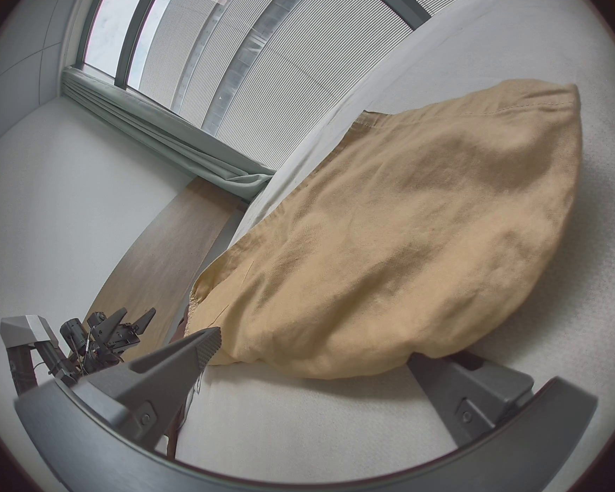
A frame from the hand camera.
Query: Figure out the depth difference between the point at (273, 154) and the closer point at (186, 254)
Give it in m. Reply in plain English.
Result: Looks like 0.200 metres.
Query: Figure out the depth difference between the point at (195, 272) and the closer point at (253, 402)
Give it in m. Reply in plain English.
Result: Looks like 0.769 metres.
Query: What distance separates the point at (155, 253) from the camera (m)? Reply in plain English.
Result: 0.792 metres.
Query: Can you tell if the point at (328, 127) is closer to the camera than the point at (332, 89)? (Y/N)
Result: Y
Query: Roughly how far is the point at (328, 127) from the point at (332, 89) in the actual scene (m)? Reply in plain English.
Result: I get 0.594 metres.
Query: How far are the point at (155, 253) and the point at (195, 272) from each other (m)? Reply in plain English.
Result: I'd say 0.248 metres.
